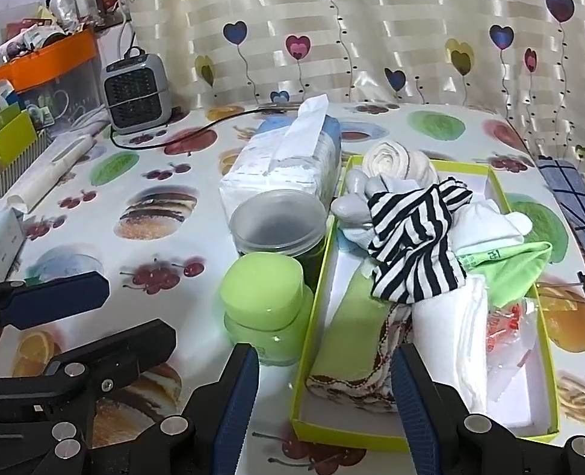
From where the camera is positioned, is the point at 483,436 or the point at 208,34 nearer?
the point at 483,436

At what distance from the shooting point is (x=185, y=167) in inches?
18.55

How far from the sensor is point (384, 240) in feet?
0.753

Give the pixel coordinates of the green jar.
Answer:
(263, 309)

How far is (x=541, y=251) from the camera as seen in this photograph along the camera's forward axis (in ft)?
0.673

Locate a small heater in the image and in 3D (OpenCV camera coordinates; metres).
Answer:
[138,92], at (-0.266, -0.249, 0.562)

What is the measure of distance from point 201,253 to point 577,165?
0.821 meters

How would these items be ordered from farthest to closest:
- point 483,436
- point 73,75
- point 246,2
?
point 73,75
point 246,2
point 483,436

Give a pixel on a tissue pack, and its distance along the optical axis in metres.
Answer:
[281, 164], 0.298 metres

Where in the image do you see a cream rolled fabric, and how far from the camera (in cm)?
(393, 161), 28.5 cm

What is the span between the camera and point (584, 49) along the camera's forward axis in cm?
49.5

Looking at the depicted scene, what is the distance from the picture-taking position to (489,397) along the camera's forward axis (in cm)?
18.5

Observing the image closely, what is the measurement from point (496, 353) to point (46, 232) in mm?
500

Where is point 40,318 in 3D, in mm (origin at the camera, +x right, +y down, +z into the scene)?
(-120, 36, 142)

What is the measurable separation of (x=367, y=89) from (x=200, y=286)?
0.569 metres

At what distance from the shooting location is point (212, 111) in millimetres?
629

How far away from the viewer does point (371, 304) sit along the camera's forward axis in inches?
8.90

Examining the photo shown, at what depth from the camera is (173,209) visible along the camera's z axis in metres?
0.396

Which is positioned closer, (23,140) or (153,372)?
(153,372)

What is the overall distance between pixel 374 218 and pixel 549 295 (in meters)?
0.169

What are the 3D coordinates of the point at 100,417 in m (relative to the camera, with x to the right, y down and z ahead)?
(-0.140, 0.124, 0.216)

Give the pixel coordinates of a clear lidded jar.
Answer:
[276,224]

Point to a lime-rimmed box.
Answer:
(341, 431)
